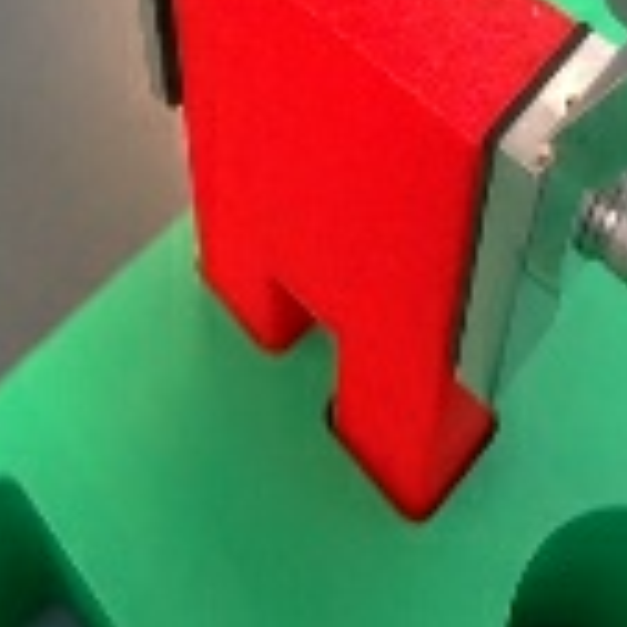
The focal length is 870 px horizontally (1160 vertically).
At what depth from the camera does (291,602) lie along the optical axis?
15.6cm

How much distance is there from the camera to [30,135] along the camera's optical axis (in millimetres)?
271

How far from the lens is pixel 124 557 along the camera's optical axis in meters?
0.158

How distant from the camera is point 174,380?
17.5 cm

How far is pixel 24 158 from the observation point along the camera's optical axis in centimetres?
26.6

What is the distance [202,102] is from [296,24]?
1.34 inches

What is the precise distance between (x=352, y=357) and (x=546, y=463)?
45 millimetres

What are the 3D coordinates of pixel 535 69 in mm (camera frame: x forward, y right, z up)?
(115, 29, 24)

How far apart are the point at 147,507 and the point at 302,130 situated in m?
0.064

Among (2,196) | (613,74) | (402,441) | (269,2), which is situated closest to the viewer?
(613,74)

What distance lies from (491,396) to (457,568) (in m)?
0.036

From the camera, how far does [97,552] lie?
158mm

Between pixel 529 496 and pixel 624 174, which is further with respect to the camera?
pixel 529 496

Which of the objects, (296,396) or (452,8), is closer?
(452,8)

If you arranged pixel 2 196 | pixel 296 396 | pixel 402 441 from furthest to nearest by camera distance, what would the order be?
pixel 2 196 > pixel 296 396 > pixel 402 441

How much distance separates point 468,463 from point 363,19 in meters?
0.074

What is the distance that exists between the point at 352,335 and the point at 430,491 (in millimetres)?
27

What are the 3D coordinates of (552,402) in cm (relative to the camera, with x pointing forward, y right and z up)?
(17.7, 4.9, -1.4)

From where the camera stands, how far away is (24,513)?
0.562 feet

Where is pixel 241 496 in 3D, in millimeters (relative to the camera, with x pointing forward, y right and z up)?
(165, -14, -26)

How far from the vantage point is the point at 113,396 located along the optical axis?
17.3cm

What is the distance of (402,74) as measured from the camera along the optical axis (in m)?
0.115

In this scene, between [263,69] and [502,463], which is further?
[502,463]
